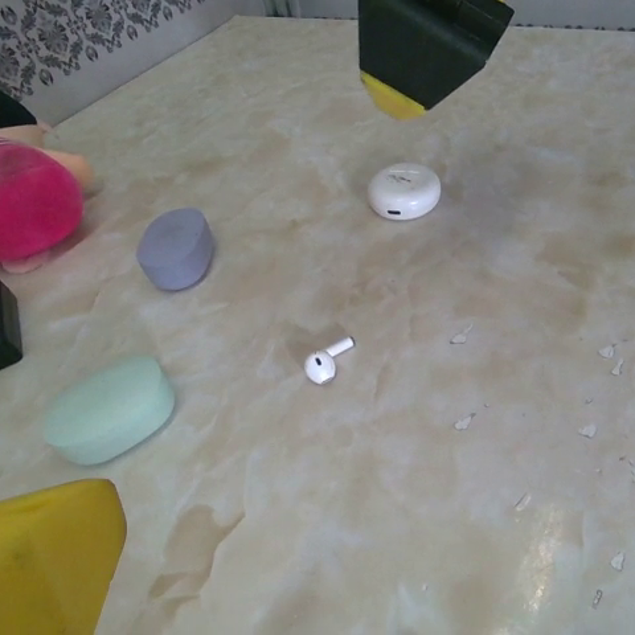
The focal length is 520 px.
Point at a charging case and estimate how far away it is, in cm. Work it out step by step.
Position in the image: (405, 191)
Edge pixels: (368, 191), (441, 191)
Size in the image = 441 - 368 = 73 px
Physical size ≈ 4.8 cm
Depth = focal length · physical size / size in the image = 520 · 4.8 / 73 = 34.2 cm
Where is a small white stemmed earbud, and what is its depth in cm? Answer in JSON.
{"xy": [320, 367], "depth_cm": 26.0}
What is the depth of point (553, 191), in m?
0.35
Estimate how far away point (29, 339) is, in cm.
31.6
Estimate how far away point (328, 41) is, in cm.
59.6
